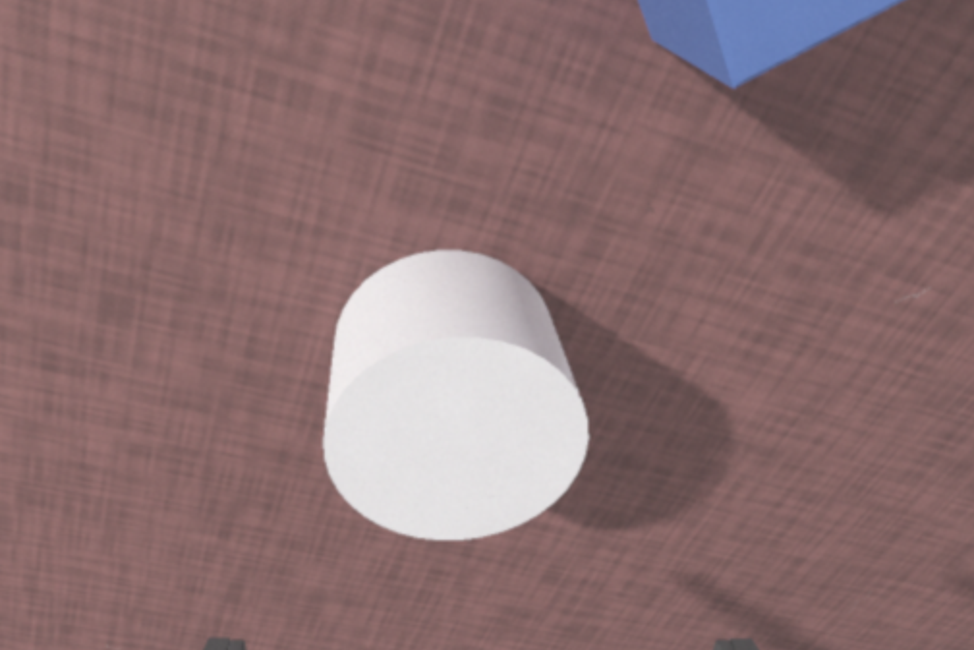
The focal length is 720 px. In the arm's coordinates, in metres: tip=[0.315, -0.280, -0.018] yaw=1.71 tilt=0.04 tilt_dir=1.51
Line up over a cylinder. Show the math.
Cylinder: at (451, 399)
Spot straight below the gripper: (456, 456)
Gap right in the picture ≈ -0.002 m
Gap up in the picture ≈ 0.015 m
Picture right, in the arm's axes = (cos(yaw), sin(yaw)) = (cos(1.71), sin(1.71)) = (-0.139, 0.990)
Picture up, in the arm's axes = (-sin(yaw), cos(yaw)) = (-0.990, -0.139)
Move = gap right · picture right + gap up · picture up = -0.002 · (-0.139, 0.990) + 0.015 · (-0.990, -0.139) = (-0.015, -0.004) m
Goal = tip + move = (0.315, -0.280) + (-0.015, -0.004) = (0.300, -0.284) m
Length of the move = √((-0.015)² + (-0.004)²) = 0.016 m
Lined up to begin with (within 0.02 m)? 0.016 < 0.02, so yes
